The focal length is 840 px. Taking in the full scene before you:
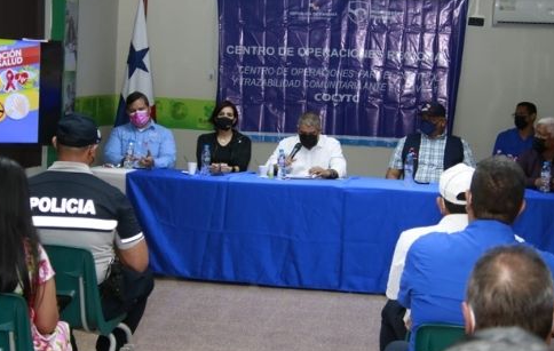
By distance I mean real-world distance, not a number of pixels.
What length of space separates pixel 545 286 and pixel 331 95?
661 centimetres

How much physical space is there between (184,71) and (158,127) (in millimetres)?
2268

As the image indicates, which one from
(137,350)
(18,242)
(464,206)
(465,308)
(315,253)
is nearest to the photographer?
(465,308)

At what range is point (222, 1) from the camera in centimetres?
844

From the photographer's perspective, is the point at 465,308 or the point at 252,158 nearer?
the point at 465,308

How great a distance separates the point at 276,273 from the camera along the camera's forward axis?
233 inches

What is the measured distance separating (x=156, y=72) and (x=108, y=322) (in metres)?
5.55

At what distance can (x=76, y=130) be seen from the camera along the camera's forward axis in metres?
3.48

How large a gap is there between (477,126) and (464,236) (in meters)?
5.88

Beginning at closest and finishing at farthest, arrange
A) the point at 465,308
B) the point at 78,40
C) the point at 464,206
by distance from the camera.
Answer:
the point at 465,308, the point at 464,206, the point at 78,40

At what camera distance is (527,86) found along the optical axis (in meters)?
8.20

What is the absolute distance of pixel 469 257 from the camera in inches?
102

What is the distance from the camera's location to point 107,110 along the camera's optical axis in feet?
28.2

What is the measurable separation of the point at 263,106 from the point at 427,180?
8.08 ft

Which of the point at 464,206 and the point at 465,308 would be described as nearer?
the point at 465,308

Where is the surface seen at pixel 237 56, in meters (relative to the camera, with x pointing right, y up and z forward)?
(-0.40, 1.20, 8.47)

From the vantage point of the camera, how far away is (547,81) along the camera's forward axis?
26.8 ft

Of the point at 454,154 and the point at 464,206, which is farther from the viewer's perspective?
the point at 454,154

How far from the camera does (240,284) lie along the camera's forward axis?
6032 millimetres

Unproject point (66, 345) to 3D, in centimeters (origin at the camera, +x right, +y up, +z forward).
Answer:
(-72, -59, 291)

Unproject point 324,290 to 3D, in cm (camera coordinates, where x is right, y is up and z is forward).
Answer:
(34, -82, 593)

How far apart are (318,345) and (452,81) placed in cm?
414

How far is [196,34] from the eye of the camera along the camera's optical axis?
28.3 feet
